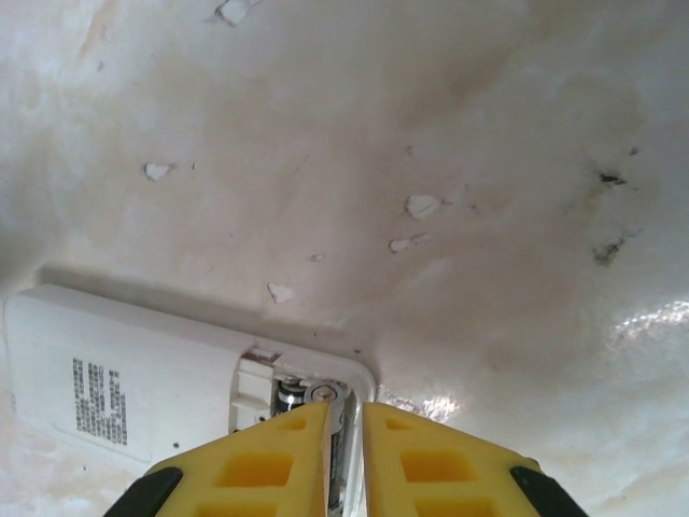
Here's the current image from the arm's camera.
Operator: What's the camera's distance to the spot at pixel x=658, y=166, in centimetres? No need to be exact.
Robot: Close to 9 cm.
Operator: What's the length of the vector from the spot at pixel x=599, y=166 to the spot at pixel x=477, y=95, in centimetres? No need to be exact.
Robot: They're about 3 cm apart.
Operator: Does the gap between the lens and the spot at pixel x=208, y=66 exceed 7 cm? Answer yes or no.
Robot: yes
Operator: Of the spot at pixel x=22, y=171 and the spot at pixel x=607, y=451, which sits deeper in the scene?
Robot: I think the spot at pixel x=22, y=171.
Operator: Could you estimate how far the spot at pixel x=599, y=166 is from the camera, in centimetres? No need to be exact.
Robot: About 9 cm from the camera.
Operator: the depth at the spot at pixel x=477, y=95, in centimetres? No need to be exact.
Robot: That's 10 cm.
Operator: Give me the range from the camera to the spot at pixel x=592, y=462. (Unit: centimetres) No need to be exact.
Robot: Roughly 10 cm.
